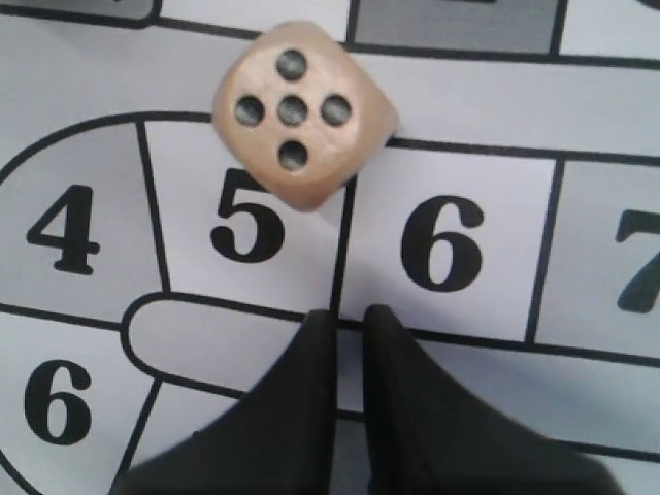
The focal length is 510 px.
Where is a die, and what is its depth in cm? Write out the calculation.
Pixel: (301, 116)
Opposite edges: (241, 55), (357, 171)
Size in the image = sqrt((357 - 241)**2 + (171 - 55)**2) = 164 px
True size ~ 3.0 cm
Distance from the camera = focal length * true size / size in the image = 510 * 3.0 / 164 = 9.3 cm
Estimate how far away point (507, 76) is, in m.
0.117
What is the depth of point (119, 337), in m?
0.134
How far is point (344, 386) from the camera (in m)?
0.128
